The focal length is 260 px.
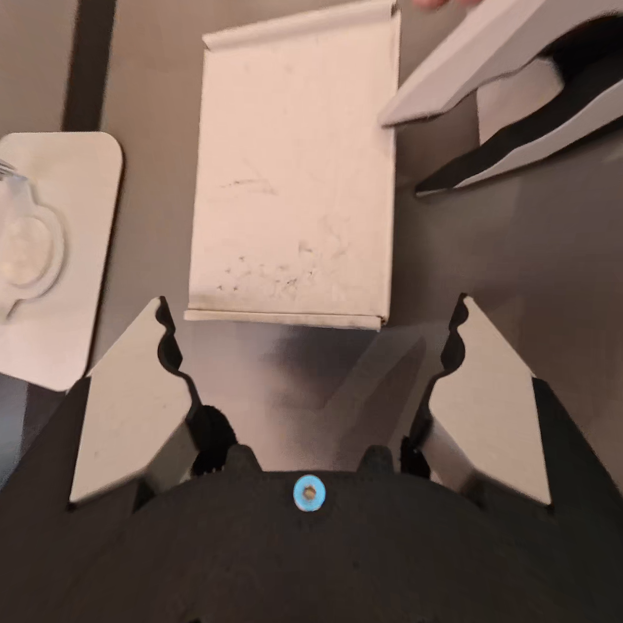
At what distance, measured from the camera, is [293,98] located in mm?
129

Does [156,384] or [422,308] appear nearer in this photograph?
[156,384]

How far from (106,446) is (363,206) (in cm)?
12.3

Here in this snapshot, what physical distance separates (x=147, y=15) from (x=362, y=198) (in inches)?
11.17

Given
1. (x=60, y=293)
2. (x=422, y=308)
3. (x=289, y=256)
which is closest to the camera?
(x=289, y=256)

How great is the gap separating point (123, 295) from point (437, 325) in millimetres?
244

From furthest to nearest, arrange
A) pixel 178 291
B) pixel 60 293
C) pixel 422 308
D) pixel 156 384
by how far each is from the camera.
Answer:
pixel 60 293 > pixel 178 291 > pixel 422 308 > pixel 156 384

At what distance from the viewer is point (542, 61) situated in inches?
5.17

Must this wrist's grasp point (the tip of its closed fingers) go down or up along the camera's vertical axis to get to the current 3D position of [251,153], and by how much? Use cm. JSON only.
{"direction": "up", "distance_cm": 6.6}

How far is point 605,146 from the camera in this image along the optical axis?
5.67 inches

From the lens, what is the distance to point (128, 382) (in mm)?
76

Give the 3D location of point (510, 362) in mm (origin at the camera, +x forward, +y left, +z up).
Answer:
(83, -63, -16)

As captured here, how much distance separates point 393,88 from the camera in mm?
119

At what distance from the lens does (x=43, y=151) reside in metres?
0.244

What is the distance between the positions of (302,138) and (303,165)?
14mm

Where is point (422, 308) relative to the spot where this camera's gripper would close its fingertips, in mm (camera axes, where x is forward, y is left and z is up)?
(12, -69, -13)

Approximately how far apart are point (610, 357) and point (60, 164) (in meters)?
0.430

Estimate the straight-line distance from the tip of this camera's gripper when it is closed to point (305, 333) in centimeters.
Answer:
4.2

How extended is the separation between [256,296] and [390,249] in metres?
0.068

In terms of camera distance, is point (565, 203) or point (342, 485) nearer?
point (342, 485)

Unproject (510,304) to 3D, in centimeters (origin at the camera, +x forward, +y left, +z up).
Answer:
(15.2, -11.6, 0.4)

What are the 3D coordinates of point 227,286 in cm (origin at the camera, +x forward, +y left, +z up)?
(13.6, 4.4, 1.3)

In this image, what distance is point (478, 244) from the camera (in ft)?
0.516

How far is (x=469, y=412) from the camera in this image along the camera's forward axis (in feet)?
0.223

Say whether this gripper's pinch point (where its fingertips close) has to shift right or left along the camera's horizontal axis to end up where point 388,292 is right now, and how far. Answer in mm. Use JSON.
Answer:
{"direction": "right", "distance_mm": 35}

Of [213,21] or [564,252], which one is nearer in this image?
[564,252]

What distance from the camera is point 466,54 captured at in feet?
0.306
